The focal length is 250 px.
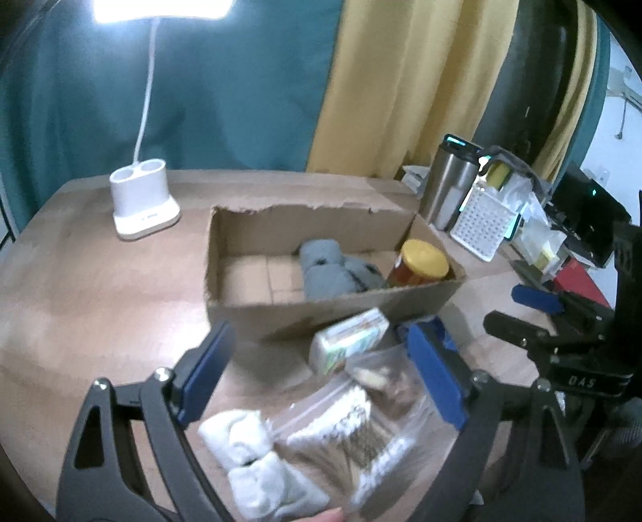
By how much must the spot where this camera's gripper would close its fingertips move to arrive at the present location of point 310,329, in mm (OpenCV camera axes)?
(-8, 26, 79)

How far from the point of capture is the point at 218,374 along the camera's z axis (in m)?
0.088

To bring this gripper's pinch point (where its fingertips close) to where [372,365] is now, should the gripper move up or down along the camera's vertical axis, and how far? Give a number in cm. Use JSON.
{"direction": "down", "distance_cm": 4.7}

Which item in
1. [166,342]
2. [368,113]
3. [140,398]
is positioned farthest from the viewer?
[368,113]

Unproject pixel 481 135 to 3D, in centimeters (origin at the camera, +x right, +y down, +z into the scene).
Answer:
(65.2, -50.2, 73.6)

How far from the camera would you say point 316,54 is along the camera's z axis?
33.1cm

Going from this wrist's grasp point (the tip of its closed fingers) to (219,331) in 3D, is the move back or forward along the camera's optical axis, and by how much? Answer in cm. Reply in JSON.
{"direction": "back", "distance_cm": 3.2}

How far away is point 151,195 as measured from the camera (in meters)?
0.286

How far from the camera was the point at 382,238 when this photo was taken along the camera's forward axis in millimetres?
324

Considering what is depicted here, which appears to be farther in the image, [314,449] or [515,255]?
[515,255]

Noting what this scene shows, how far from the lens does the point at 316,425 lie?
0.461ft

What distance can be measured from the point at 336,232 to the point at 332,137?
28.3 cm

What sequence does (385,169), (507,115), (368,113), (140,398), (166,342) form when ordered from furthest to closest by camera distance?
1. (507,115)
2. (385,169)
3. (368,113)
4. (166,342)
5. (140,398)

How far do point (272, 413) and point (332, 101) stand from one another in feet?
1.625

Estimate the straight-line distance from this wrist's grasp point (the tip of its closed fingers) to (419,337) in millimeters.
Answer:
54

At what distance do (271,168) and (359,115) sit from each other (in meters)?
0.217

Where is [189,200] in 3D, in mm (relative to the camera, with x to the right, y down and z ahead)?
(-213, -97, 355)

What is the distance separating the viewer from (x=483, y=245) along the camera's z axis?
0.376m

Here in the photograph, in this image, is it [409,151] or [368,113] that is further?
[409,151]

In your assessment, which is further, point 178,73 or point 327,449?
point 178,73

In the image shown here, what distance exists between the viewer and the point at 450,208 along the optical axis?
0.402m

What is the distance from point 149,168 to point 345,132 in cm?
37.9

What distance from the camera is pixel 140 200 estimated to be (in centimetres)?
27.4

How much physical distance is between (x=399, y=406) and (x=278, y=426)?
9.2cm

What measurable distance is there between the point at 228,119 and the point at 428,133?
49.3 centimetres

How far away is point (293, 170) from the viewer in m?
0.516

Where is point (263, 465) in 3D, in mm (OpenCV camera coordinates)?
(-34, 126, 108)
